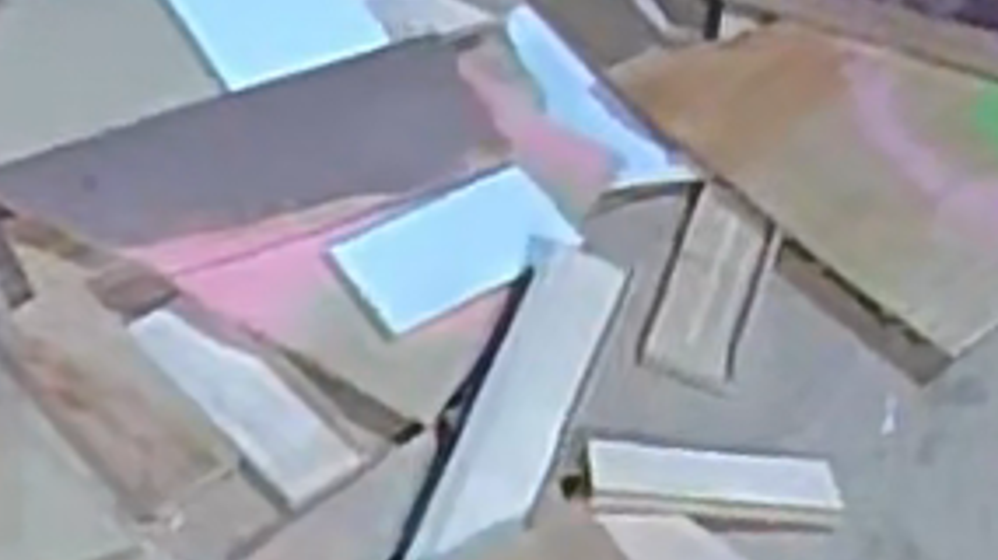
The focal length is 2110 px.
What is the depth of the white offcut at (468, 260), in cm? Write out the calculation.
Endpoints: (354, 296), (552, 197)
Real size ≈ 7.7 cm
Size in pixels = √((552 - 354)² + (296 - 197)²) = 221 px
Distance = focal length · real size / size in pixels = 2110 · 7.7 / 221 = 73.5 cm
